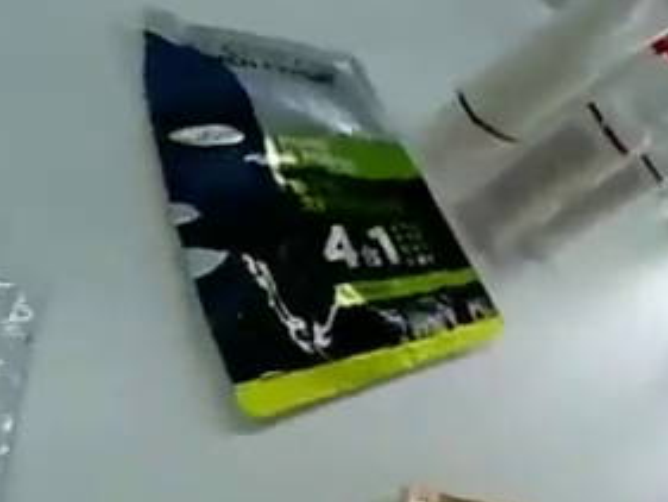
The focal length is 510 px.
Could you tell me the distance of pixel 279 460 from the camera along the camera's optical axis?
0.13 meters

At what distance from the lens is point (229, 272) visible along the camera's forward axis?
14.7 centimetres

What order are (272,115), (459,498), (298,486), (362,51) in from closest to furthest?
(298,486)
(459,498)
(272,115)
(362,51)

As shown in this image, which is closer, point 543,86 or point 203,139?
point 203,139

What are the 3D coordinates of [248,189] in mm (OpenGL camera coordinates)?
(-29, 21, -168)

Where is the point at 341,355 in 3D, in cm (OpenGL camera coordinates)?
(0.2, -3.2, -15.3)

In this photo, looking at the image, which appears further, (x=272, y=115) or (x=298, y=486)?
(x=272, y=115)

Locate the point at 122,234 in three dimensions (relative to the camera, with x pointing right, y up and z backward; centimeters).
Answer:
(-6.2, 0.7, -13.6)

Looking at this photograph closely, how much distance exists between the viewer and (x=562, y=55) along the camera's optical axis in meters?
0.20

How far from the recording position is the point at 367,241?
189 mm

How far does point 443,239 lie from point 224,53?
12.7 centimetres

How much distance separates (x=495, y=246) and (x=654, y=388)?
0.566 ft

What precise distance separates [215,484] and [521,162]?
0.18 metres

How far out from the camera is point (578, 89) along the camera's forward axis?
208 mm

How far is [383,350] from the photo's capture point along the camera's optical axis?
0.16 m

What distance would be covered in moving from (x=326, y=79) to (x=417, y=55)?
11.5 centimetres

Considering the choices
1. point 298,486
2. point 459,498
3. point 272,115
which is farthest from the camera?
point 272,115

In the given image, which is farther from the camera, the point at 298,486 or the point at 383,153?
the point at 383,153

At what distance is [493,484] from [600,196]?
6.35 inches

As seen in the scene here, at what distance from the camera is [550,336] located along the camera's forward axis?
0.24 meters

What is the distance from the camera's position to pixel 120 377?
4.52 inches

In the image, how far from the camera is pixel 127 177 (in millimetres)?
147

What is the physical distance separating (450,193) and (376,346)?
0.11m
